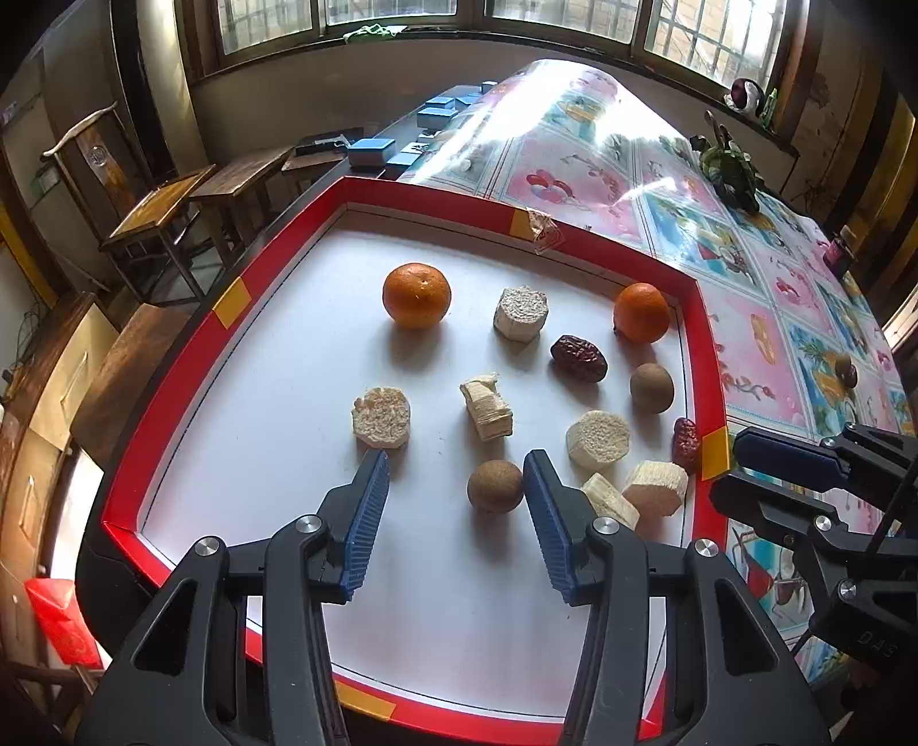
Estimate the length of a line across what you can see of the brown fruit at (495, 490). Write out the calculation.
Physical size ≈ 2.0 cm
Endpoints: (495, 459), (495, 513)
Size in pixels = 513 - 459 = 54 px
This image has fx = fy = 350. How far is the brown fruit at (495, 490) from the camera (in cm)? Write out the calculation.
Depth = focal length · physical size / size in pixels = 350 · 2.0 / 54 = 13.0 cm
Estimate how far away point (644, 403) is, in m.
0.158
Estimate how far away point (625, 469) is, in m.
0.150
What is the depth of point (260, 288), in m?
0.178
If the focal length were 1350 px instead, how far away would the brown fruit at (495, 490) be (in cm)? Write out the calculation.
Depth = focal length · physical size / size in pixels = 1350 · 2.0 / 54 = 50.0 cm
